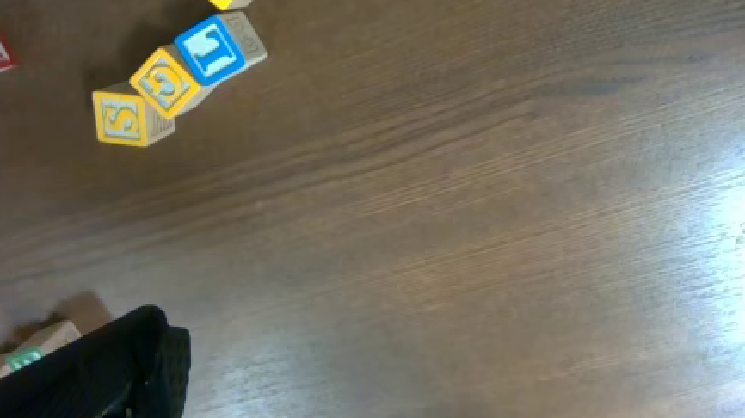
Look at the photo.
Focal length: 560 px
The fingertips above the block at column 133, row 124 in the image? no
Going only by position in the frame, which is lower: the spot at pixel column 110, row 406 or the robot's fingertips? the spot at pixel column 110, row 406
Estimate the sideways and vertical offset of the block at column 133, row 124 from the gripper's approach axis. 18.1 cm to the left and 5.4 cm down
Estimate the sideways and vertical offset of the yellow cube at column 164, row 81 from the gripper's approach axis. 15.8 cm to the left and 2.8 cm down
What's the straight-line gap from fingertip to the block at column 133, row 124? 28.9 cm
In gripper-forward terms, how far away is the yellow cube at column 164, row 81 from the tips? 21.9 cm
